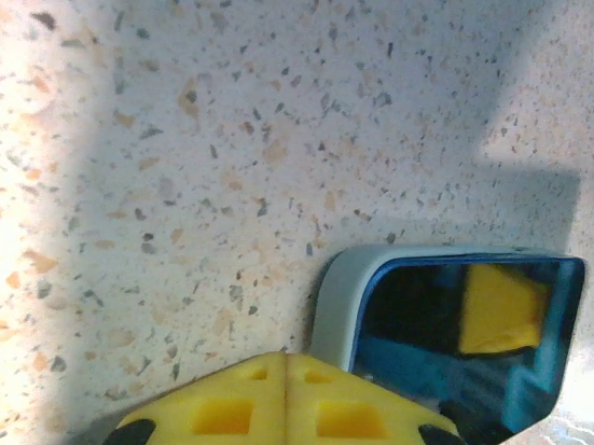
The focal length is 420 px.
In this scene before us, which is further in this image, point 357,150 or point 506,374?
point 506,374

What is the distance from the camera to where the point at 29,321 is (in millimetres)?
59

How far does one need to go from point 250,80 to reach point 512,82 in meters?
0.12

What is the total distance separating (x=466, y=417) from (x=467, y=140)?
3.59 inches

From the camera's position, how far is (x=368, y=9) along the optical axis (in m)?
0.10

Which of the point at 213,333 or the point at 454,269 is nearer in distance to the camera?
the point at 213,333

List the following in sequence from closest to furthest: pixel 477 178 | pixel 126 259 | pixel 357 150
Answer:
pixel 126 259 < pixel 357 150 < pixel 477 178

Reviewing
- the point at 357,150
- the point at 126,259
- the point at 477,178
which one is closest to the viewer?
the point at 126,259

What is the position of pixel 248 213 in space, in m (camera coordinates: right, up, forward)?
(-0.010, 0.002, 0.083)

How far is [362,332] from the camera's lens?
0.307ft

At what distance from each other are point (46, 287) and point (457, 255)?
0.10 metres

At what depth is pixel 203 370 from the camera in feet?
0.27

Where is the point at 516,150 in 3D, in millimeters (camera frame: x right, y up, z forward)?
(84, 28, 163)

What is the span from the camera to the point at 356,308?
0.09m

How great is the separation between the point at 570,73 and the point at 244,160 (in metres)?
0.18

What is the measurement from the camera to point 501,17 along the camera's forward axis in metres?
0.14

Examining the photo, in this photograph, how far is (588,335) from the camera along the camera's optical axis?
0.29 m

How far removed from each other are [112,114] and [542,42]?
0.549 feet

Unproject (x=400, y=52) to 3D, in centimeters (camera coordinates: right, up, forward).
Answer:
(2.6, 4.3, 10.7)

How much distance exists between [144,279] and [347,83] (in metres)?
0.06

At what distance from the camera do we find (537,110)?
17.0 centimetres

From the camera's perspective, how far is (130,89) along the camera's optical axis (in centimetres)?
6.4

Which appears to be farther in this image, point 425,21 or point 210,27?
point 425,21
